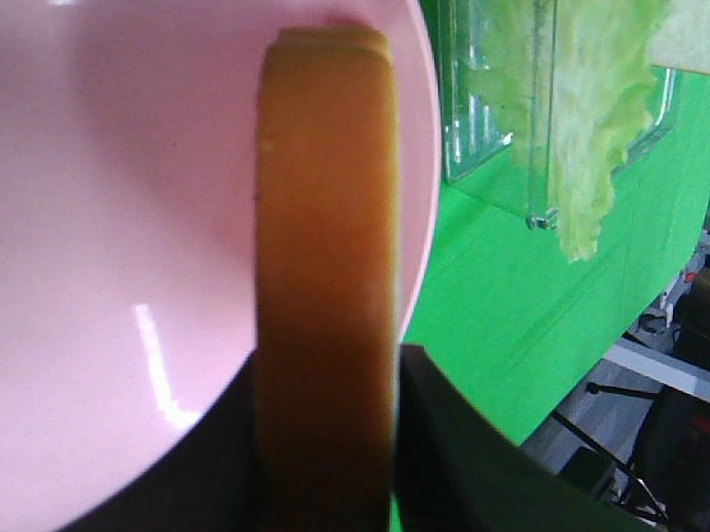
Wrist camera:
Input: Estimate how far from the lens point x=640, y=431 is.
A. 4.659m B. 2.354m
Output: B
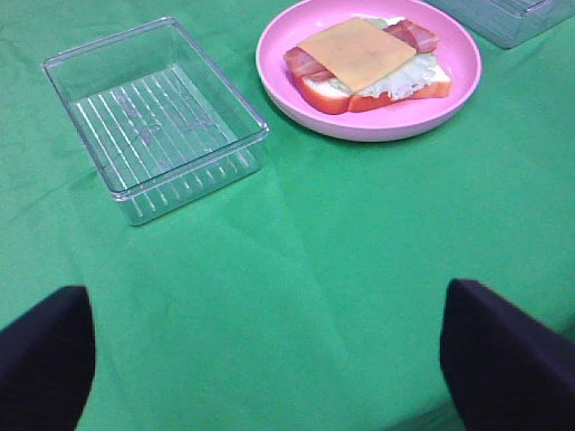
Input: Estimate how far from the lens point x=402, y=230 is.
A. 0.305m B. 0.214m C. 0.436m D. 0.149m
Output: C
